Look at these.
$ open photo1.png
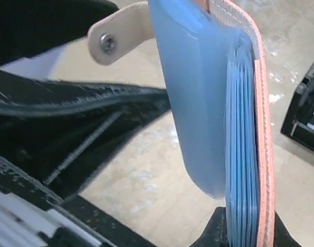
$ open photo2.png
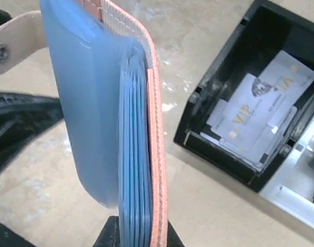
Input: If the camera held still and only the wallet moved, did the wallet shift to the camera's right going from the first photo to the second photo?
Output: no
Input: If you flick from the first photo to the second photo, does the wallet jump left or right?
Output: left
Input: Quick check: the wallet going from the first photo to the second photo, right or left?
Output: left
